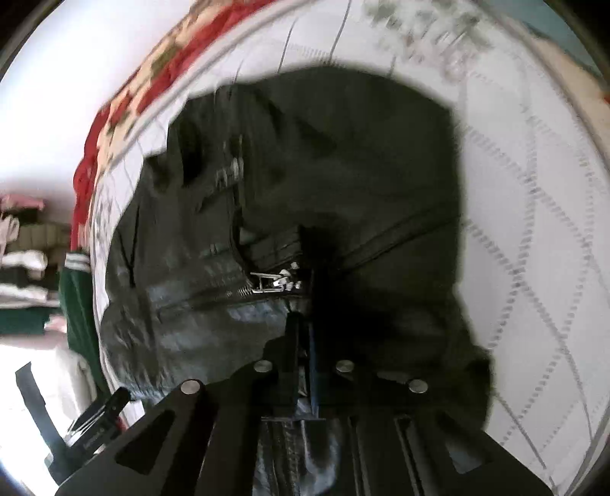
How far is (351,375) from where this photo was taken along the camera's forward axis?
0.233 ft

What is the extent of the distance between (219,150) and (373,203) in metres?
0.125

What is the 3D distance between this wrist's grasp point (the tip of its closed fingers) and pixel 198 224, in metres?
0.109

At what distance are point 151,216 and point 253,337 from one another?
0.161 metres

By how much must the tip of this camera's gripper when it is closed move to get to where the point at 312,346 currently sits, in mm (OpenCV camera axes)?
(2, -4, -42)

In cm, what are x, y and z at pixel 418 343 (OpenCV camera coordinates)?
(5.4, 3.8, 9.6)

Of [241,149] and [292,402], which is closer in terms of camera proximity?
[292,402]

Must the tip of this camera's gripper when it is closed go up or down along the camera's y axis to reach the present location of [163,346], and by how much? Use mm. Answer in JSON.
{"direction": "down", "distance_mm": 42}

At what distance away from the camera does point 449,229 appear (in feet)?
0.311

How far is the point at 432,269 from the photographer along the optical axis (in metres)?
0.098

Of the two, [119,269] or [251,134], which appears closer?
[251,134]

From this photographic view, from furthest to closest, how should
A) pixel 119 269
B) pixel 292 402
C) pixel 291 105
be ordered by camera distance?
pixel 119 269, pixel 291 105, pixel 292 402

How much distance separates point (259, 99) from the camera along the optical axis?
14.4 cm

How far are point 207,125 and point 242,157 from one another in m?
0.063

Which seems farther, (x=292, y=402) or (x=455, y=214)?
(x=455, y=214)

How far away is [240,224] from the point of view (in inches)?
5.67

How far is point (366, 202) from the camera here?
0.112m

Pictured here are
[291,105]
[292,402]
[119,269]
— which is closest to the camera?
[292,402]

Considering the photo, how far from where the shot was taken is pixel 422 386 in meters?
0.060

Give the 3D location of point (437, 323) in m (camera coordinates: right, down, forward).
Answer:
(0.063, 0.028, 0.094)

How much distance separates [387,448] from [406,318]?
0.225ft

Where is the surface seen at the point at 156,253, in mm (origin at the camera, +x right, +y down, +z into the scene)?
(-136, -8, 186)

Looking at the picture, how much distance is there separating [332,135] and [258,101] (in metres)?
0.073

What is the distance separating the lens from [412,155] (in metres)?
0.103

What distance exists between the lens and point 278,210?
13.3 cm

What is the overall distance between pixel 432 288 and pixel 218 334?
0.137 m

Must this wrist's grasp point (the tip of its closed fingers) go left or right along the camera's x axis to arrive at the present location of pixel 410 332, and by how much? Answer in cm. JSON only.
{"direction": "right", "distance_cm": 4.9}
